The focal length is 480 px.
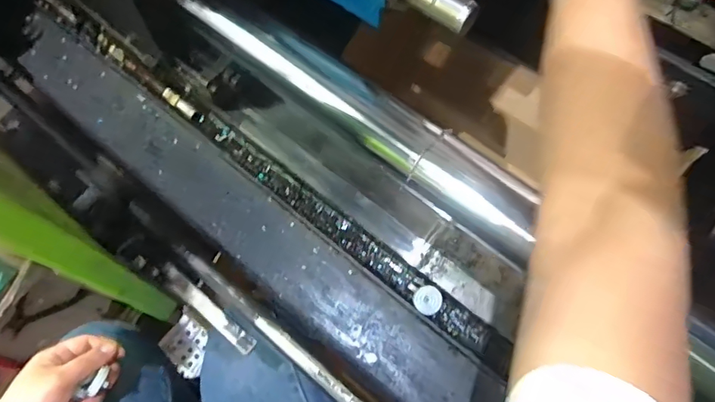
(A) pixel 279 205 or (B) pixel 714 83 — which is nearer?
(A) pixel 279 205

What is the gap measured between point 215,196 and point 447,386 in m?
0.338

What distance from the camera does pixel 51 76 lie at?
658 mm

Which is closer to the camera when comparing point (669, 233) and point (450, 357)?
point (669, 233)

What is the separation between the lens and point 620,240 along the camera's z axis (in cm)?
26.6

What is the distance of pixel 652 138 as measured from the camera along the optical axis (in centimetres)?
27.5

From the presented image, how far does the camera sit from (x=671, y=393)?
0.778 ft

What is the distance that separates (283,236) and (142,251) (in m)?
0.164

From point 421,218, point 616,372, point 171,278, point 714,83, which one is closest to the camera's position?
point 616,372

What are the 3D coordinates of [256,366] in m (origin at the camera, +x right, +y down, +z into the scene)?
(-0.114, 0.187, 0.544)

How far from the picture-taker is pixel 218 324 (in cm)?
45.5

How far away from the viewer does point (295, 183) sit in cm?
58.0

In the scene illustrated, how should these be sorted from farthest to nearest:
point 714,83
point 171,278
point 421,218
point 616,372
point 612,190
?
point 714,83
point 421,218
point 171,278
point 612,190
point 616,372

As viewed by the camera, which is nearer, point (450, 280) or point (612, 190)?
point (612, 190)

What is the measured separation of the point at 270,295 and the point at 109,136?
30.7cm

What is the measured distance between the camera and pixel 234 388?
533mm

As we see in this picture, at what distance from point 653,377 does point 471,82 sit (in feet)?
2.237

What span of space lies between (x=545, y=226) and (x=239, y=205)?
1.235 feet

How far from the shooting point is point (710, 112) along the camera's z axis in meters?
0.637

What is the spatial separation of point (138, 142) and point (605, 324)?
0.563 m

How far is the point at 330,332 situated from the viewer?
51.7 cm

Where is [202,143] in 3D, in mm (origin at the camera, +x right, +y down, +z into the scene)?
(-195, -72, 604)

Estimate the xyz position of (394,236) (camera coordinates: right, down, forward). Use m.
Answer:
(0.043, 0.040, 0.548)
